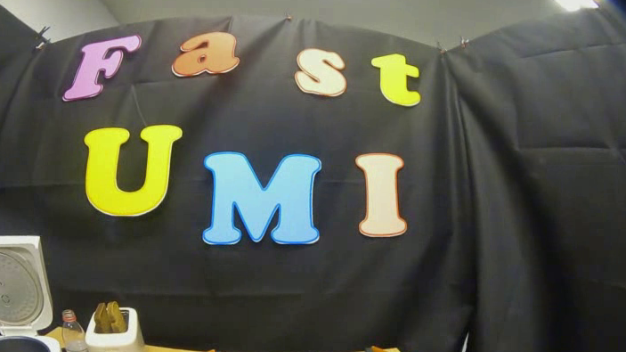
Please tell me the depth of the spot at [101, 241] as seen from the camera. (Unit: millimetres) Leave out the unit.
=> 653
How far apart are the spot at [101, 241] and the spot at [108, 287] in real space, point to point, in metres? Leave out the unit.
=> 0.162
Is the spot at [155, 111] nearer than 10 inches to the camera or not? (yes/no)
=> no
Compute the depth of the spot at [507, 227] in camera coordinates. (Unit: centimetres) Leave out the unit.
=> 76.6
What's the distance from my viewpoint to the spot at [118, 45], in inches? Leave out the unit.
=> 30.7
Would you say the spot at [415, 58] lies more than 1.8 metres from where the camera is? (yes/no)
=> no
